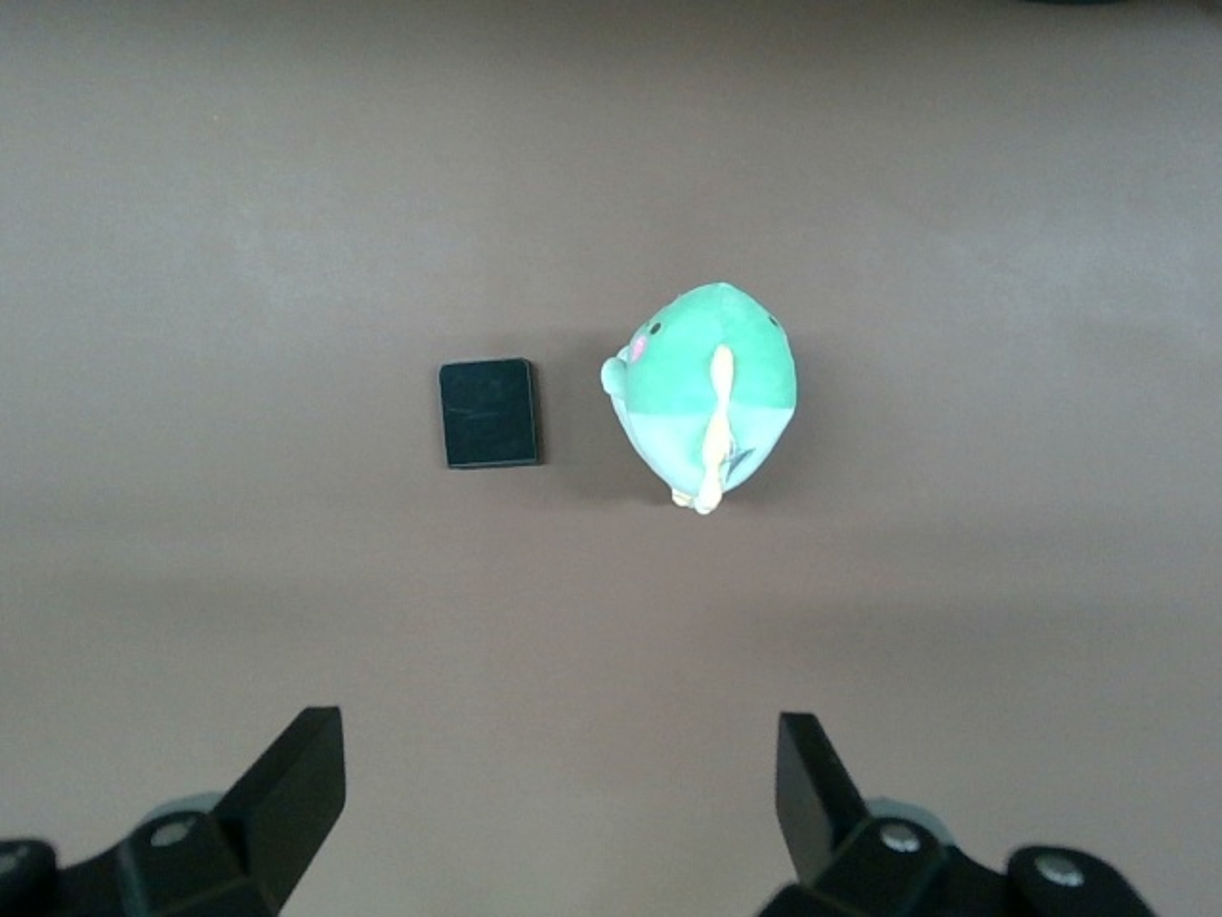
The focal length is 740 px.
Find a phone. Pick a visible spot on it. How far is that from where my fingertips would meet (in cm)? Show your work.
Where the fingertips would meet: at (567, 730), depth: about 16.4 cm
Phone: at (489, 413), depth: about 58.0 cm
Ahead = object depth - fingertip depth = 58.0 - 16.4 = 41.6 cm
Right of the fingertips: about -8.8 cm
Down from the fingertips: about -9.7 cm
Total distance = sqrt(ahead^2 + right^2 + down^2) = sqrt(41.6^2 + (-8.8)^2 + (-9.7)^2) = 43.6 cm
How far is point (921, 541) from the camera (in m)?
0.61
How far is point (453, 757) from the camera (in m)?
0.64
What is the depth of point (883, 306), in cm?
58.0
